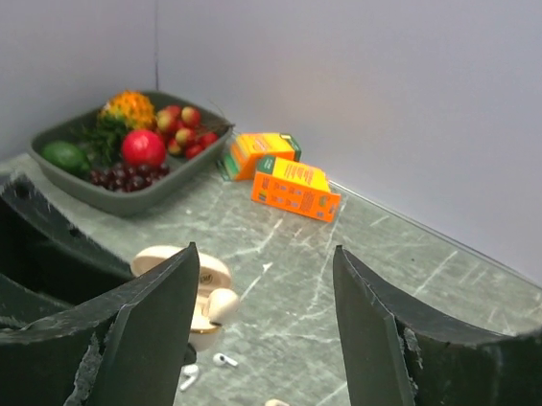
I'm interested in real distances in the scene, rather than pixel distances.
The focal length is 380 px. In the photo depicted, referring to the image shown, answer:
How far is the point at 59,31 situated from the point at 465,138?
77.0 cm

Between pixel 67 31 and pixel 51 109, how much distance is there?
15.5 cm

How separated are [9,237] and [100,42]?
734 millimetres

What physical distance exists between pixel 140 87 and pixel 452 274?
2.693ft

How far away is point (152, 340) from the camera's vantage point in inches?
3.82

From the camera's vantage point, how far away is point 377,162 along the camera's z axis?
783 mm

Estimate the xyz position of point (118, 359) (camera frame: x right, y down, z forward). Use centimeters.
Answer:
(-3.1, 3.2, 7.7)

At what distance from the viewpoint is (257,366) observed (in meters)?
0.481

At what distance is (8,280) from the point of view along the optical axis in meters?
0.159

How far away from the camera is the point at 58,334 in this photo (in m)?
0.064

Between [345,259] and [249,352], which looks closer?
[345,259]

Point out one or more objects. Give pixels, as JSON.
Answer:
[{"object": "table", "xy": [386, 271]}]

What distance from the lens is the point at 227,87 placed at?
2.899 feet

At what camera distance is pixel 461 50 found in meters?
0.608

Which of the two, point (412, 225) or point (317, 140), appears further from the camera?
point (317, 140)

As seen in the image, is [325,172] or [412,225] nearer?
[412,225]

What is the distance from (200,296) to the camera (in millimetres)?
201

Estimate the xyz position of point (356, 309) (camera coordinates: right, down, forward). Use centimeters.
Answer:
(2.4, 3.0, 10.3)
